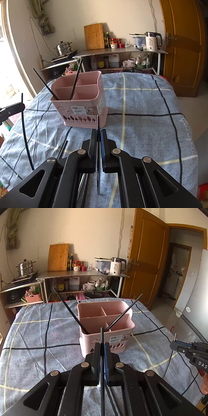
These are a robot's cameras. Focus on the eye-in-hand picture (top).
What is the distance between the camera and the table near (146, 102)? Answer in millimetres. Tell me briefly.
From the viewpoint of this photo, the table near (146, 102) is 341 millimetres away.

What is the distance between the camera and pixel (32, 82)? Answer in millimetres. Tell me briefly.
From the viewpoint of this photo, pixel (32, 82) is 1206 millimetres away.

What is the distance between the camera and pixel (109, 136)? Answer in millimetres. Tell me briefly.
From the viewpoint of this photo, pixel (109, 136) is 263 millimetres away.

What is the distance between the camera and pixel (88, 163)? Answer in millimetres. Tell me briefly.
From the viewpoint of this photo, pixel (88, 163) is 65 millimetres away.

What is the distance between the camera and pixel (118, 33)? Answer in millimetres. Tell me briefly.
From the viewpoint of this photo, pixel (118, 33) is 1234 millimetres away.

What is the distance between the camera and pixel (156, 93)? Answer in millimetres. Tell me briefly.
From the viewpoint of this photo, pixel (156, 93) is 373 millimetres away.

